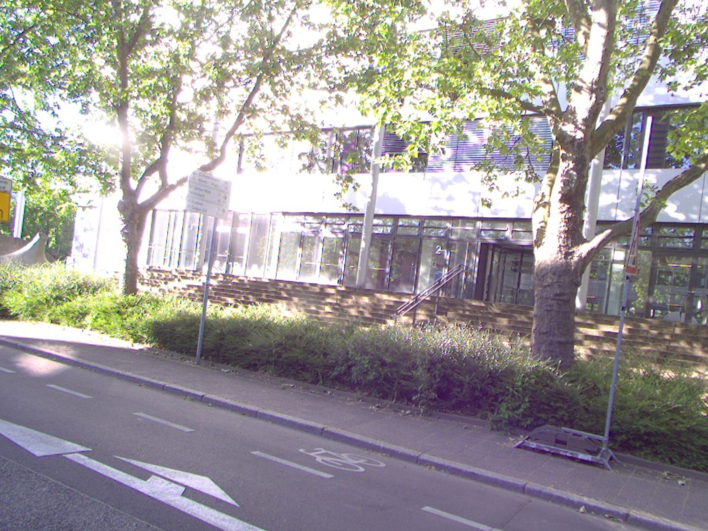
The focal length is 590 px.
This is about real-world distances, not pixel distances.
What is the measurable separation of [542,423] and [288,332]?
521cm

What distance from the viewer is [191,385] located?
30.6 feet

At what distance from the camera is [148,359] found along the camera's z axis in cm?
1146

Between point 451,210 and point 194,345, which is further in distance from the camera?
point 451,210

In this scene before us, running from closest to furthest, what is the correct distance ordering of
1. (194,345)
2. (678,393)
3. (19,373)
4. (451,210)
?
(678,393)
(19,373)
(194,345)
(451,210)

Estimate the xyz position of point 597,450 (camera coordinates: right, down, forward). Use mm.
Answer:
(2942, 2142, 6814)

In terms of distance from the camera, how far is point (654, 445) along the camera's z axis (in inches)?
283

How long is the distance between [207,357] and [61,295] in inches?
222

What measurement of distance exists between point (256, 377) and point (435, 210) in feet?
47.1

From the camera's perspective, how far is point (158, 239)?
3389cm

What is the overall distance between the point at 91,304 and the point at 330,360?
699 centimetres

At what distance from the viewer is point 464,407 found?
870cm

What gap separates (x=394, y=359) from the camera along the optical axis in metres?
9.44

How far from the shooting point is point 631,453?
286 inches

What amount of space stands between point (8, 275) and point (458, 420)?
45.7 ft

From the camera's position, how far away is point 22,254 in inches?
726

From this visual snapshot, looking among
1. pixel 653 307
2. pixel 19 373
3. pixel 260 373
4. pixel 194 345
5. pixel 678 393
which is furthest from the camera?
pixel 653 307

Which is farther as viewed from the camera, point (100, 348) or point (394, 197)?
point (394, 197)

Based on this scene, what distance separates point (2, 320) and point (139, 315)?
4576 mm

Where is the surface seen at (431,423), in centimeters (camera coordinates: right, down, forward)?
(112, 219, 829)

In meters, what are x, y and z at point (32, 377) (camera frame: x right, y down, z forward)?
(-4.74, 1.60, 8.72)

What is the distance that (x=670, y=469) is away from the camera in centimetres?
685

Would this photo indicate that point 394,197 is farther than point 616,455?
Yes
